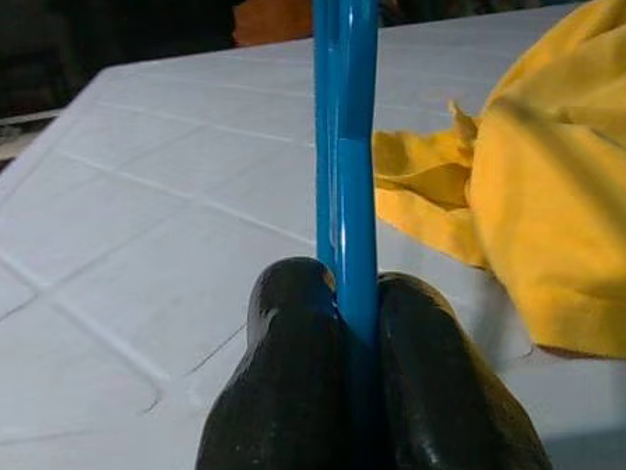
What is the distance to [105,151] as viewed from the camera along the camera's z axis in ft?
1.61

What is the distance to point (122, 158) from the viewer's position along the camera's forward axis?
47.1 centimetres

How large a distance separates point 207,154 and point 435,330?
40.2 centimetres

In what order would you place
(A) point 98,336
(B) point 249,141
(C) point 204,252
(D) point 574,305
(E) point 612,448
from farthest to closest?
(B) point 249,141 > (C) point 204,252 > (A) point 98,336 > (D) point 574,305 > (E) point 612,448

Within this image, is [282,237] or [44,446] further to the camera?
[282,237]

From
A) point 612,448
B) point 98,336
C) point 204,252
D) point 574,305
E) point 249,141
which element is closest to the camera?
point 612,448

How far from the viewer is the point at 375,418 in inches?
2.81

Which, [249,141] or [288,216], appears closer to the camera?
[288,216]

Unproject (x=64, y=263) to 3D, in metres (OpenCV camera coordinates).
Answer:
(-0.139, 0.016, 0.312)

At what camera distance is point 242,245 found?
1.016ft

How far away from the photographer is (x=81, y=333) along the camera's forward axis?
0.25 meters

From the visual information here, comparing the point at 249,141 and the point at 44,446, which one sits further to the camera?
the point at 249,141

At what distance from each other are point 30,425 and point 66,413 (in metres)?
0.01

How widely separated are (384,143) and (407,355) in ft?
0.94

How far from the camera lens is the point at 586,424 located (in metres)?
0.18

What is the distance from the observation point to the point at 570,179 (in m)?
0.22

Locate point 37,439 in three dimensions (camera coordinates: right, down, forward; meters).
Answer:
(-0.098, 0.072, 0.194)

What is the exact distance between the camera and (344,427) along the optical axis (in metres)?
0.06

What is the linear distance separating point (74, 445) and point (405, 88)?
470 millimetres

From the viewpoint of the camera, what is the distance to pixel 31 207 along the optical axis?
1.291ft

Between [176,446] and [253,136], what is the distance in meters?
0.33

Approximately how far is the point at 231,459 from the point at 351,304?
0.03 m

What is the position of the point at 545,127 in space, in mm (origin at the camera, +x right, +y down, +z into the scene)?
(101, -46, 246)
